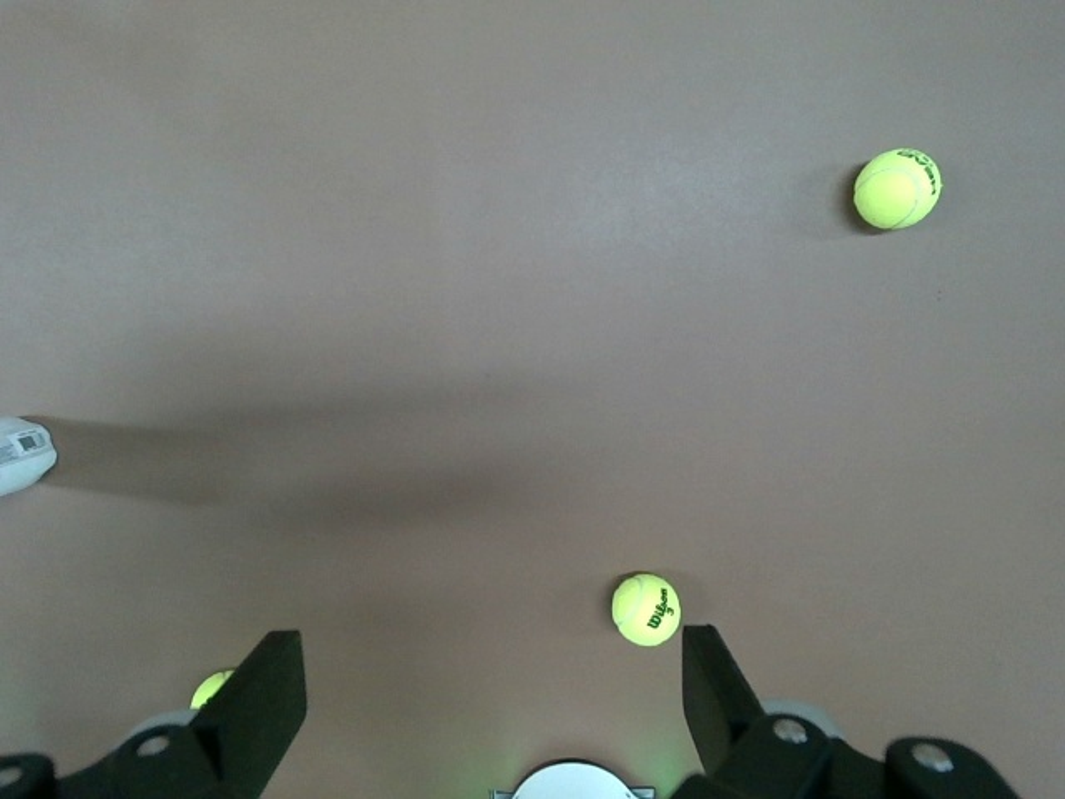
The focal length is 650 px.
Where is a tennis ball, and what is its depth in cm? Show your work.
Pixel: (901, 183)
Endpoints: (897, 150), (897, 228)
Span in the image = 228 - 150 = 78 px
Real span: about 6.6 cm
Depth = focal length * real span / span in the image = 650 * 6.6 / 78 = 55.0 cm
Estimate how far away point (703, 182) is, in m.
0.594
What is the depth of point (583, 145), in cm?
59.0
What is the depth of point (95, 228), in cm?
62.3
